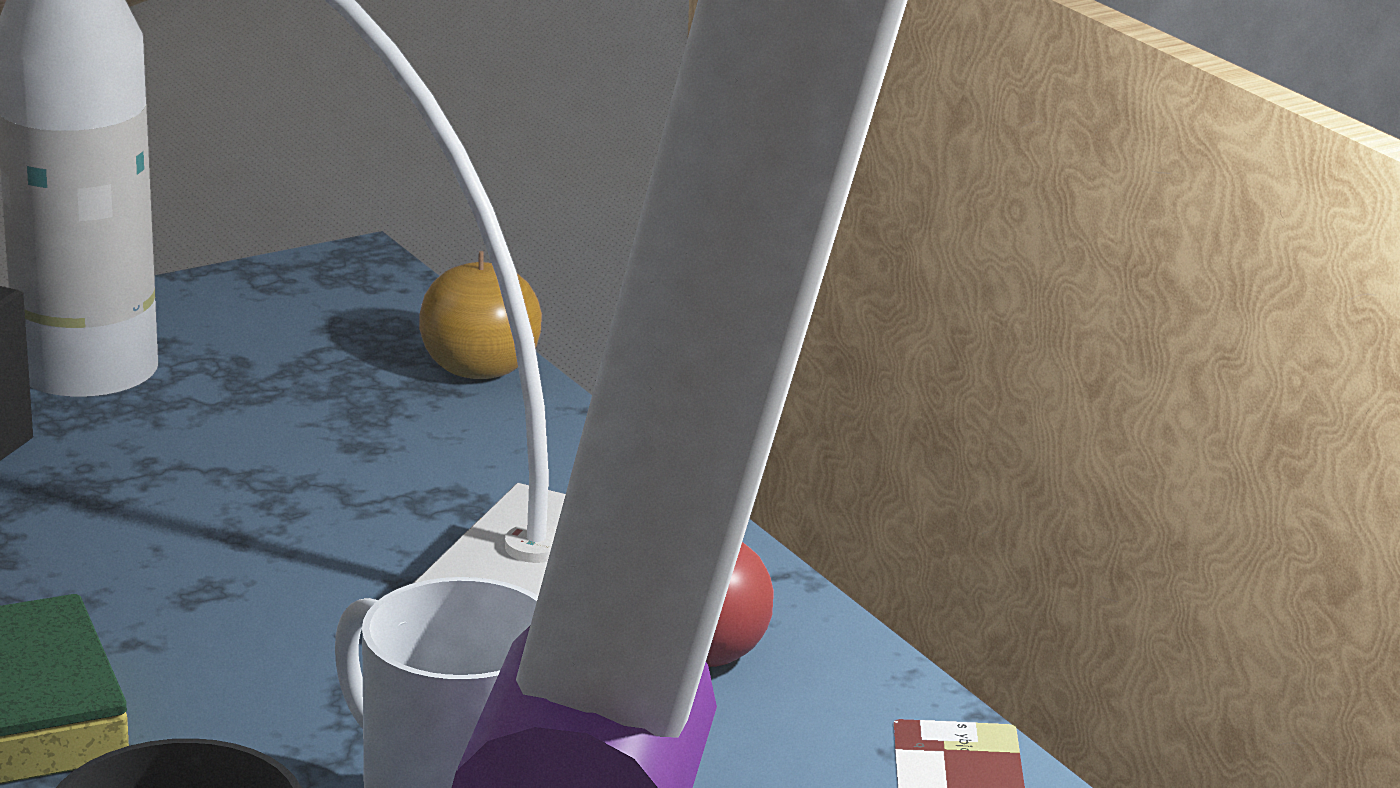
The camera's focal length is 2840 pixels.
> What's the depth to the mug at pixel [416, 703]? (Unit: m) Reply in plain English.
Seen from the camera, the mug at pixel [416, 703] lies at a depth of 1.10 m.
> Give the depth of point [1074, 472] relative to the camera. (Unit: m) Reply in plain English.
Point [1074, 472] is at a depth of 1.54 m.
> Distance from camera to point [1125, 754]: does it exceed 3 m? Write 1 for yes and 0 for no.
0
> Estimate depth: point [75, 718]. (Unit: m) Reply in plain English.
The camera's distance to point [75, 718] comes out to 1.18 m.
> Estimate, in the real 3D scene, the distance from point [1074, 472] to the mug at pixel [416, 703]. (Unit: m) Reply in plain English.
Straight-line distance, point [1074, 472] to the mug at pixel [416, 703]: 0.55 m.
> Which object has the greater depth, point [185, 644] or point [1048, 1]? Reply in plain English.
Of point [185, 644] and point [1048, 1], the one with the larger depth is point [1048, 1].
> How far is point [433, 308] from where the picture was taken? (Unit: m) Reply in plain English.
Point [433, 308] sits 1.51 m from the camera.
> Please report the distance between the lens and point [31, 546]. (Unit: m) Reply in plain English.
Point [31, 546] has a depth from the camera of 1.36 m.
